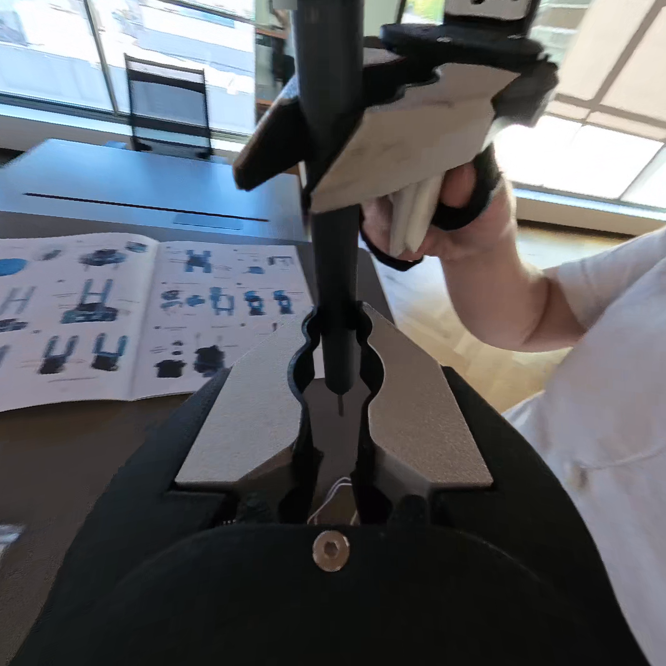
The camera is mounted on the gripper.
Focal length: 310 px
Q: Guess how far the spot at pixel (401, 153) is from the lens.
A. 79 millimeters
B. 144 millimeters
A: A. 79 millimeters
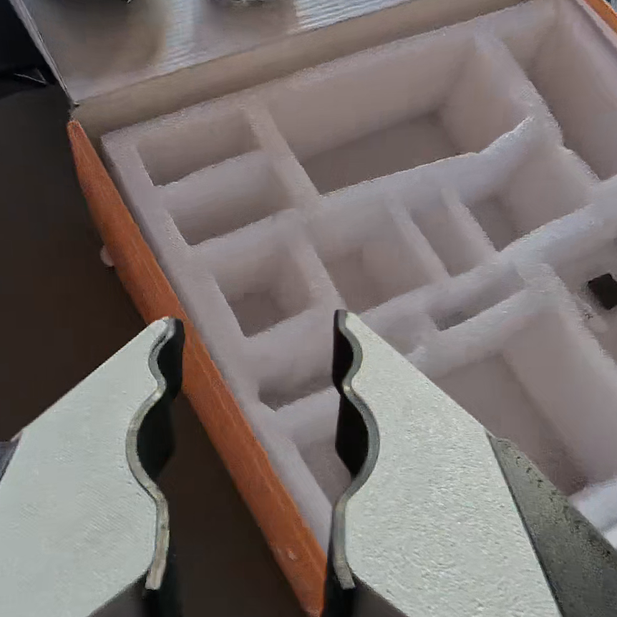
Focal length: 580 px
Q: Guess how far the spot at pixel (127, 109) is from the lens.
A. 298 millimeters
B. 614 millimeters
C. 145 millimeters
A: A. 298 millimeters
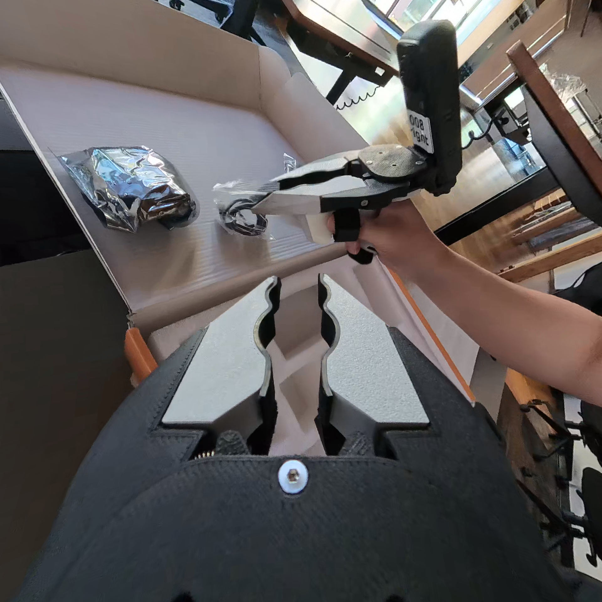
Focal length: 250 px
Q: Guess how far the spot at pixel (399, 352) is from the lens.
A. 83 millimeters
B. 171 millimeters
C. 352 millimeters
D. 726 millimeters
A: A. 83 millimeters
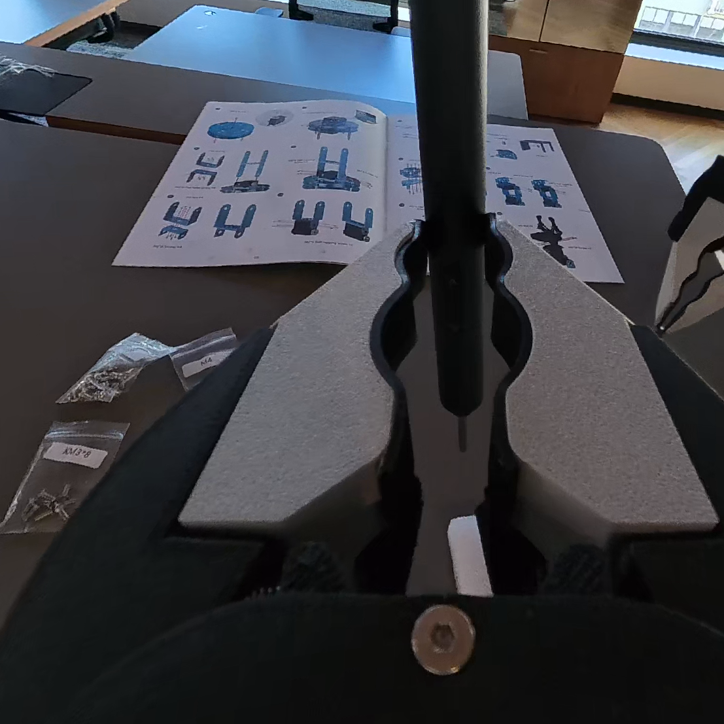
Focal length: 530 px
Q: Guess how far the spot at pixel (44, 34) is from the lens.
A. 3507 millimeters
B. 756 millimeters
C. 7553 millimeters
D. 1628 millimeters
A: D. 1628 millimeters
